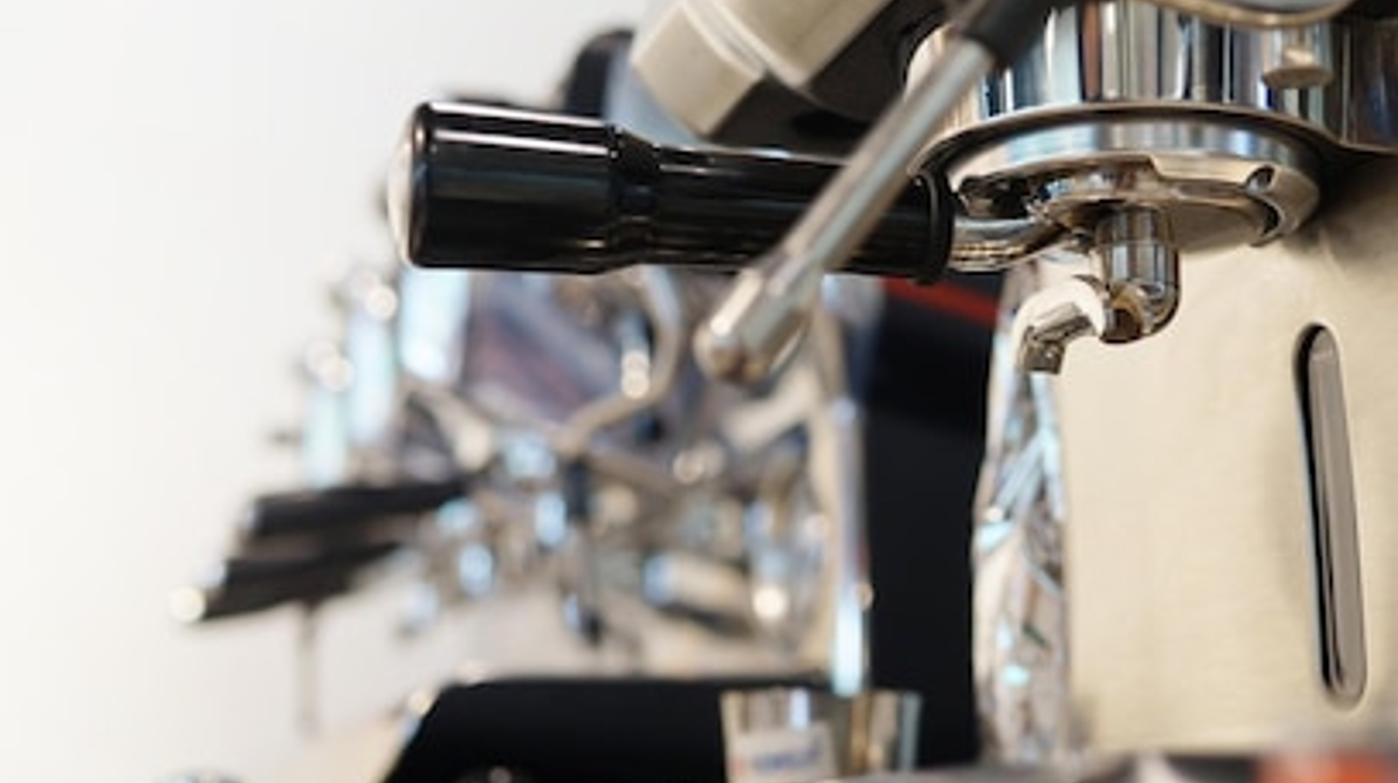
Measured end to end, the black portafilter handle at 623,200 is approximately 126 millimetres.
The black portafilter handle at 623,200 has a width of 31 millimetres.
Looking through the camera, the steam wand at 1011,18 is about 674 millimetres away.
